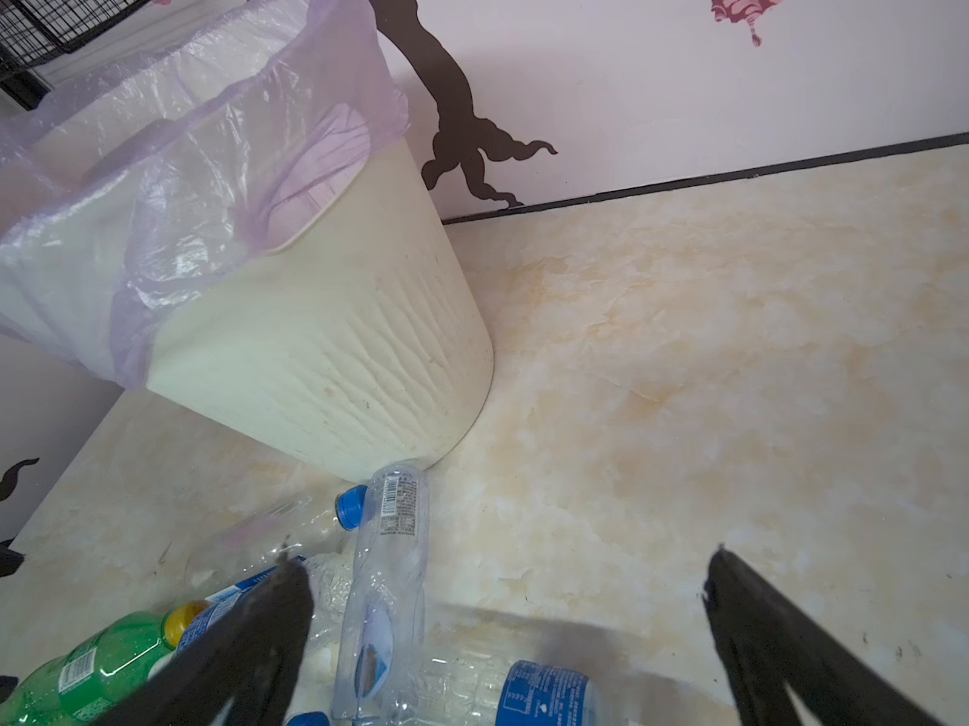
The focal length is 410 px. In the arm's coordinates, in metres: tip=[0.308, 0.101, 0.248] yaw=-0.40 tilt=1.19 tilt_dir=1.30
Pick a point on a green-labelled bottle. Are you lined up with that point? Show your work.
Green-labelled bottle: pixel (77, 684)
Where the gripper would land if lowered vertically: (616, 663)
Offset right in the picture ≈ -0.407 m
Offset up in the picture ≈ -0.003 m
Picture right, in the arm's axes = (cos(yaw), sin(yaw)) = (cos(-0.40), sin(-0.40)) = (0.921, -0.389)
Picture up, in the arm's axes = (-sin(yaw), cos(yaw)) = (0.389, 0.921)
Move = offset right × picture right + offset up × picture up = -0.407 × (0.921, -0.389) + (-0.003) × (0.389, 0.921) = (-0.376, 0.156) m
New position = tip + move = (0.308, 0.101) + (-0.376, 0.156) = (-0.068, 0.257) m
Length of the move = √((-0.376)² + 0.156²) = 0.407 m
Lined up (within 0.02 m)? 0.407 ≥ 0.02, so no
